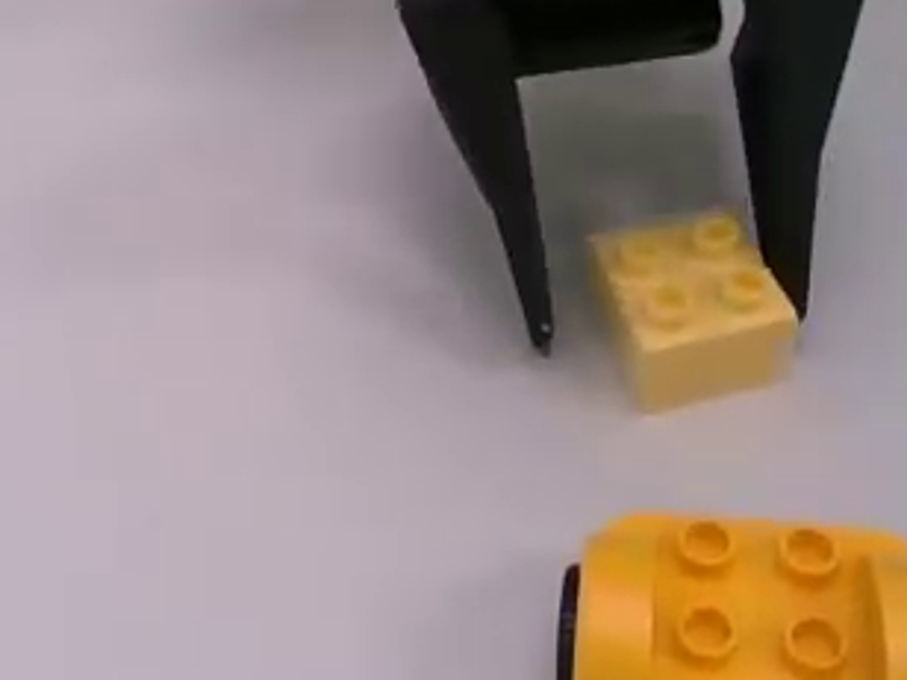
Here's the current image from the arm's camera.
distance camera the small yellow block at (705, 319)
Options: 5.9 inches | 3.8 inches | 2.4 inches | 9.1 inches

9.1 inches

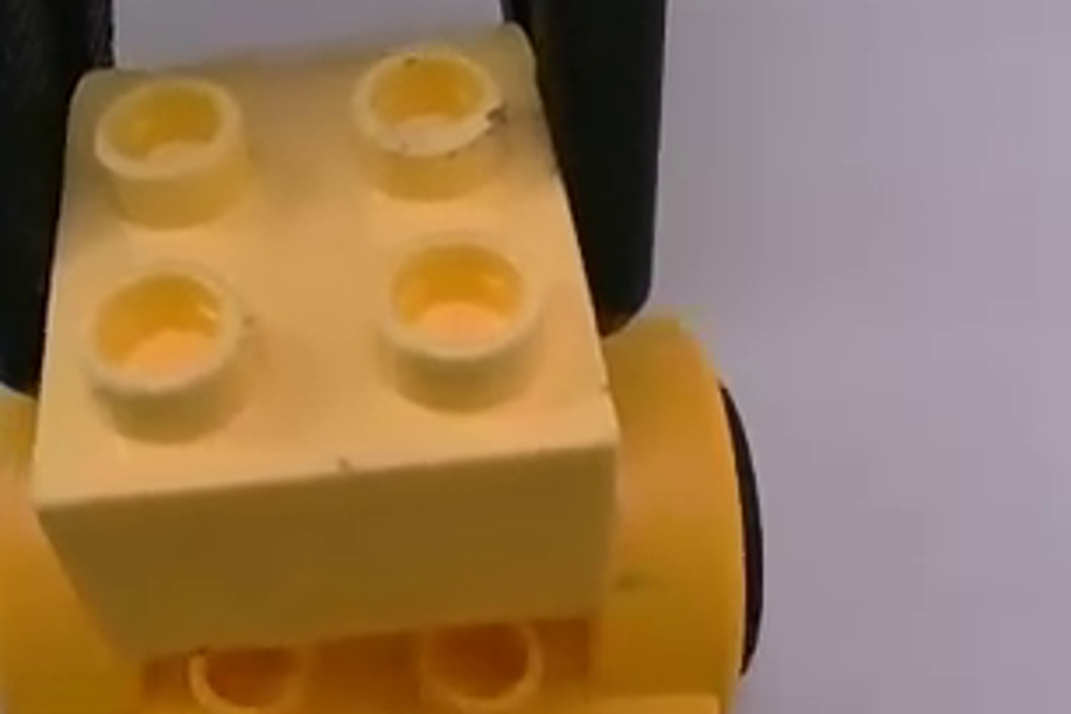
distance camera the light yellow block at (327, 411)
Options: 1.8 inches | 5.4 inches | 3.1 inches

3.1 inches

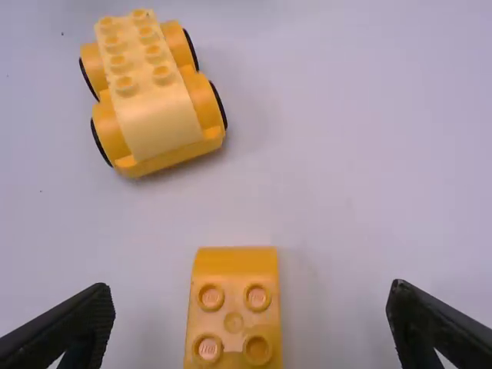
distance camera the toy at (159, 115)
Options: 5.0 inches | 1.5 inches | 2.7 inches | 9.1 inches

5.0 inches

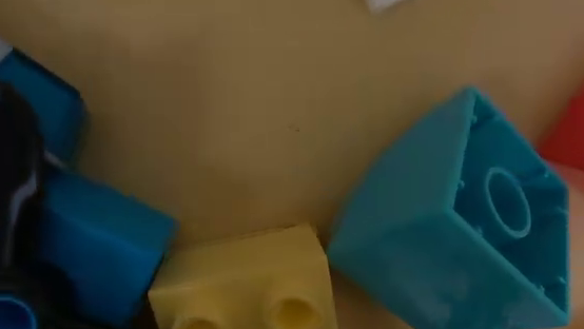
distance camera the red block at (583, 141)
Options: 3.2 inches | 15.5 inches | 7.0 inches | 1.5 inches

3.2 inches

